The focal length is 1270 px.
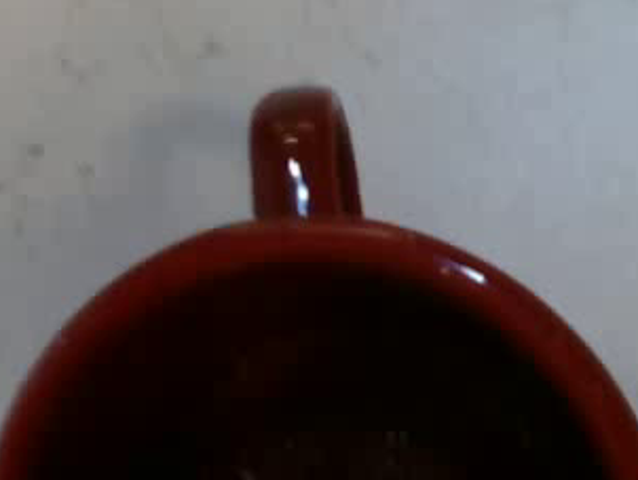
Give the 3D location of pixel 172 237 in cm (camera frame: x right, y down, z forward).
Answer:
(-3.2, 0.0, 27.5)

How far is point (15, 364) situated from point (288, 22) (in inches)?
3.78

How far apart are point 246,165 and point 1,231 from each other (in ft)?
0.188

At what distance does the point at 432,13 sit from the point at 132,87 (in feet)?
0.219

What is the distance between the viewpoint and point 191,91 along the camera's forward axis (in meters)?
0.278

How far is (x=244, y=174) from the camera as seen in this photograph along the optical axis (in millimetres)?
275

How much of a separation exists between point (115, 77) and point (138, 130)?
0.53 inches

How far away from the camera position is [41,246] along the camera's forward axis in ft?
0.916

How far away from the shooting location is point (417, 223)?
0.879 feet

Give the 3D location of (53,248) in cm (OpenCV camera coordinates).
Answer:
(-5.8, 0.2, 27.9)

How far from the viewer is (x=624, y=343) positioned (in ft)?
0.847

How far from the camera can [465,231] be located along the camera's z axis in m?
0.266

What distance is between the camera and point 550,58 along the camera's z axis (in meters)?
0.267

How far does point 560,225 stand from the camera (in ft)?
0.862

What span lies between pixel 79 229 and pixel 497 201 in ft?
0.296

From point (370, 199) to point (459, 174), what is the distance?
1.9 cm

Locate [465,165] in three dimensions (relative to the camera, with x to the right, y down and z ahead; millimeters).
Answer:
(30, -15, 267)

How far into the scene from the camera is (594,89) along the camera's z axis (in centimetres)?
26.5
